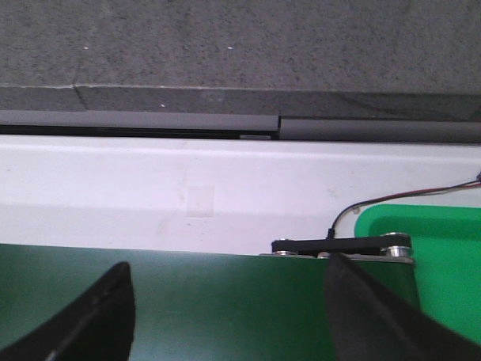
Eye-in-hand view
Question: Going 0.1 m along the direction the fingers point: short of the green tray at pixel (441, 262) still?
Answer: yep

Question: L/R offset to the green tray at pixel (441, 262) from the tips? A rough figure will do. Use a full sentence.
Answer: Lining my fingers up with the green tray at pixel (441, 262) takes a sideways move of 21 cm to the right.

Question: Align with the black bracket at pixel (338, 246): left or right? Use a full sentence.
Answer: Compared with the jaws, the black bracket at pixel (338, 246) is off to the right.

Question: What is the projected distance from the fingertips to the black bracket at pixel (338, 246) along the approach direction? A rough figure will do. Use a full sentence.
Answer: The remaining forward travel before the fingers are even with the black bracket at pixel (338, 246) is 19 cm.

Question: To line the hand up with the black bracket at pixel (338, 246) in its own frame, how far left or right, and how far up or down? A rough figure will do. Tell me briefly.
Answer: Shift 10 cm to the right and 10 cm down.

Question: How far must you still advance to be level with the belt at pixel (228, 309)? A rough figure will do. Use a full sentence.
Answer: The axial distance from the jaws to the belt at pixel (228, 309) is 15 cm.

